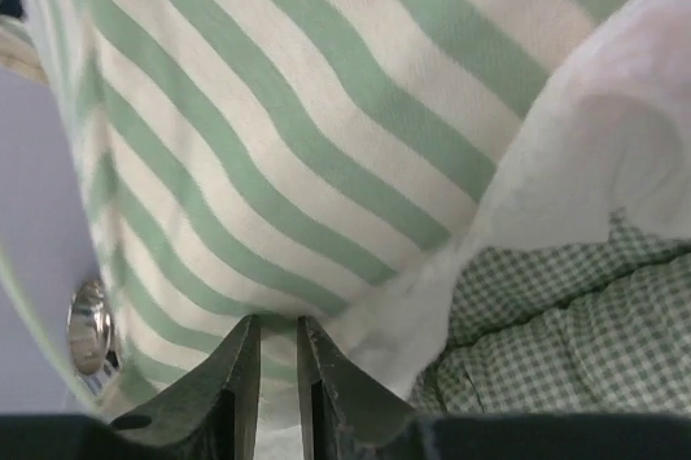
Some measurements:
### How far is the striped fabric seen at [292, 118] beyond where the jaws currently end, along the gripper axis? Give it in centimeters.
1.4 centimeters.

